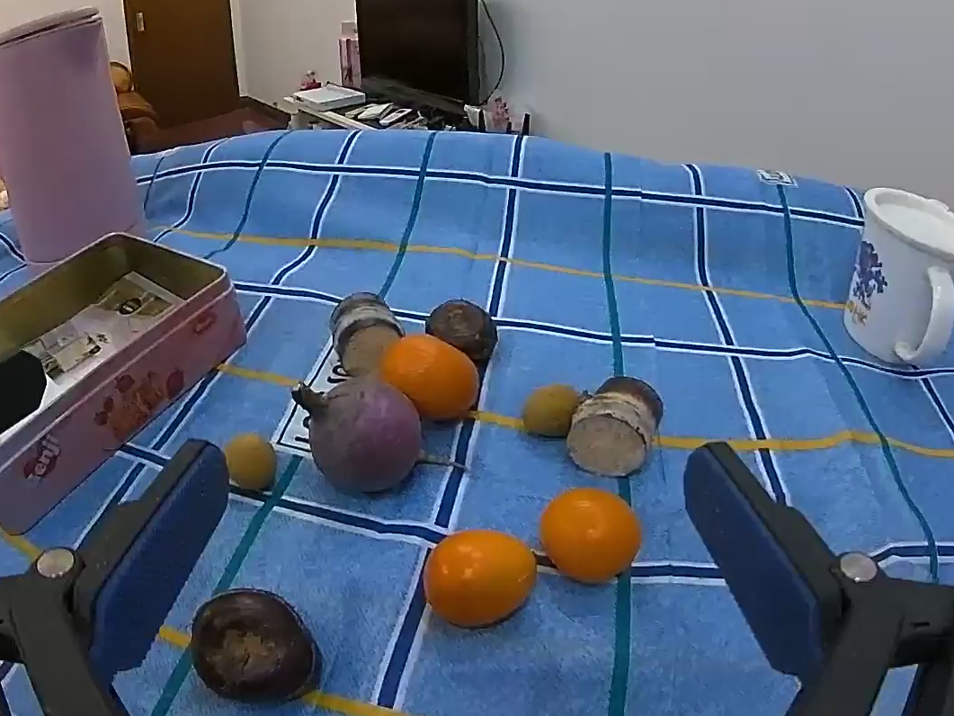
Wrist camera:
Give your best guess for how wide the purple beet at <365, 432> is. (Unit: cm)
It's about 4.8cm across.

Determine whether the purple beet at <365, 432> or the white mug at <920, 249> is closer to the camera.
The nearer one is the purple beet.

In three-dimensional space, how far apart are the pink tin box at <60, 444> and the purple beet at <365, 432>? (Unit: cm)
The distance is about 15.9cm.

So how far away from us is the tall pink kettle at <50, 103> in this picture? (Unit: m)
Approximately 0.352m.

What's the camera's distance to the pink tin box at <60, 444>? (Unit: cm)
It's 21.3cm away.

